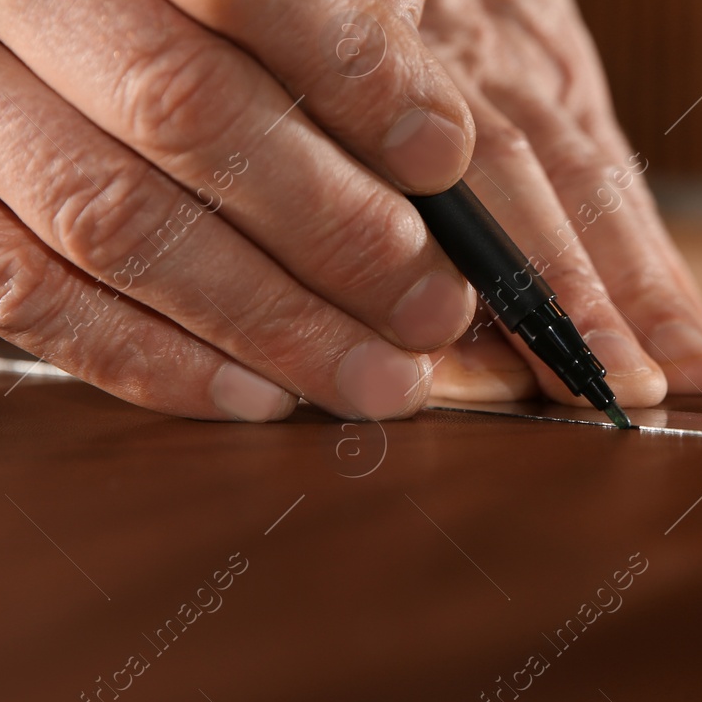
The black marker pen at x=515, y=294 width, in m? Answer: 0.009 m
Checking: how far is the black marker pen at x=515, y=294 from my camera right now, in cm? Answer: 28.0 cm
